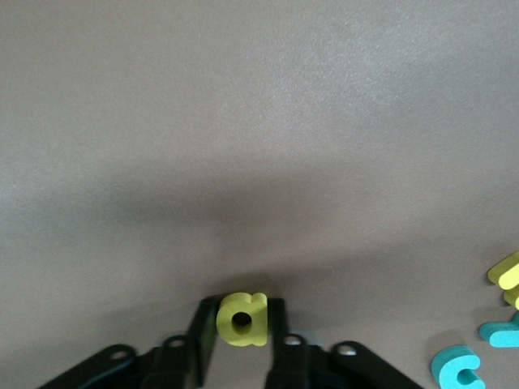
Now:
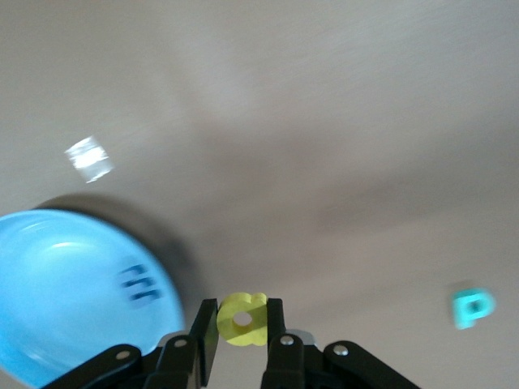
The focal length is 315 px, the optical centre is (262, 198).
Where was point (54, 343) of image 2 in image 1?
out of view
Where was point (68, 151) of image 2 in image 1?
out of view
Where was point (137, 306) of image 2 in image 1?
out of view
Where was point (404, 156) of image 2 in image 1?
[36, 191]
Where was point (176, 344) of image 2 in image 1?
on the gripper
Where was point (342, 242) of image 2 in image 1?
out of view
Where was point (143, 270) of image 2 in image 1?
out of view
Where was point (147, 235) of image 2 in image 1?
out of view
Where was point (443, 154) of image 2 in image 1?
[93, 194]
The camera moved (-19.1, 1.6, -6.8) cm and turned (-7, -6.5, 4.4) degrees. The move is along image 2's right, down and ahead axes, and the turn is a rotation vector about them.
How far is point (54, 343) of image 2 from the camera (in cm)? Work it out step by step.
Match in image 1: out of view, so can't triangulate
Depth ≈ 30.4 cm
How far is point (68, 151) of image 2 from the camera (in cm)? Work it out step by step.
Match in image 1: out of view, so can't triangulate
Depth ≈ 24.8 cm
